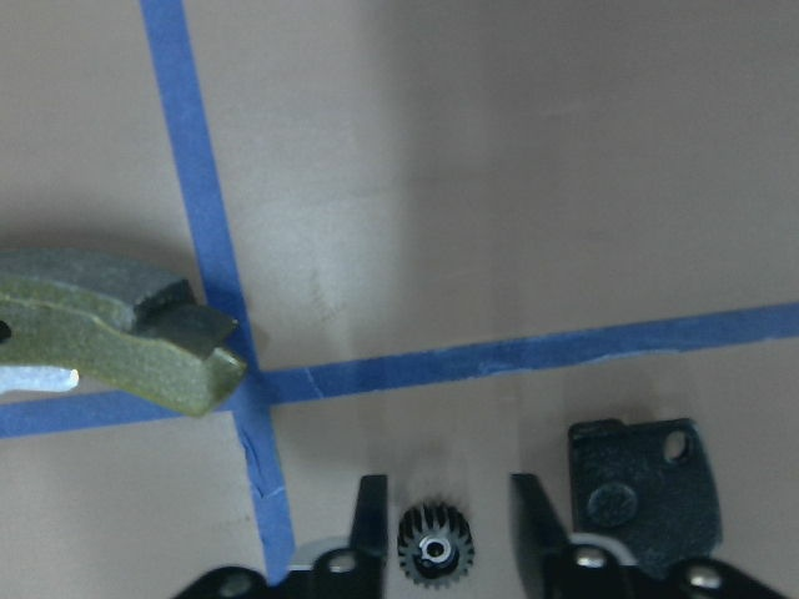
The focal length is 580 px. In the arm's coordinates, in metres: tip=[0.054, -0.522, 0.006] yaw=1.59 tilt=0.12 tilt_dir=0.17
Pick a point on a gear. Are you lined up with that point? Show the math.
Gear: pixel (433, 539)
Spot straight below the gripper: (444, 491)
Gap right in the picture ≈ -0.004 m
Gap up in the picture ≈ -0.011 m
Picture right, in the arm's axes = (cos(yaw), sin(yaw)) = (cos(1.59), sin(1.59)) = (-0.019, 1.000)
Picture up, in the arm's axes = (-sin(yaw), cos(yaw)) = (-1.000, -0.019)
Move = gap right × picture right + gap up × picture up = -0.004 × (-0.019, 1.000) + (-0.011) × (-1.000, -0.019) = (0.011, -0.004) m
Goal = tip + move = (0.054, -0.522) + (0.011, -0.004) = (0.065, -0.526) m
Length of the move = √(0.011² + (-0.004)²) = 0.012 m
Lined up (within 0.02 m)? 0.012 < 0.02, so yes
